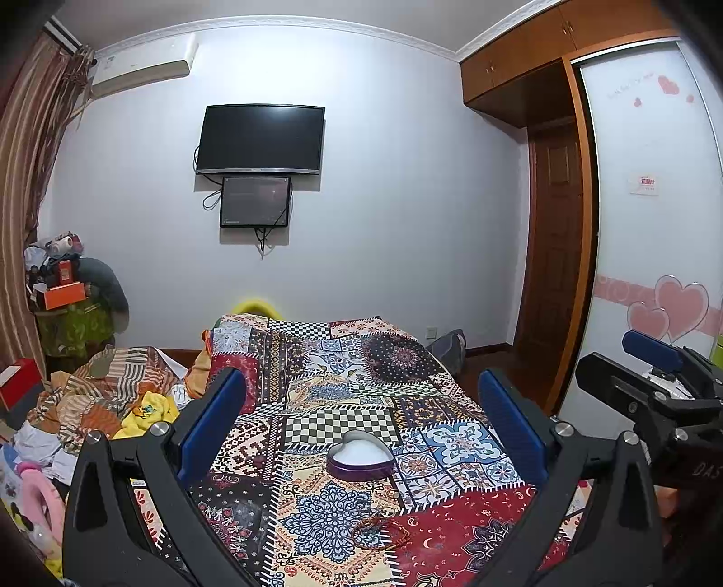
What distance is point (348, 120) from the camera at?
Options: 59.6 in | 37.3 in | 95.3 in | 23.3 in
59.6 in
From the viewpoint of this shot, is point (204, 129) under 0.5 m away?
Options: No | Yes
No
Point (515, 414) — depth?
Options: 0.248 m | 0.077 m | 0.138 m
0.077 m
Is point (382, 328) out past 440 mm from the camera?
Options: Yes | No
Yes
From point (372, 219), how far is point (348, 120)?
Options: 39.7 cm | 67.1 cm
67.1 cm
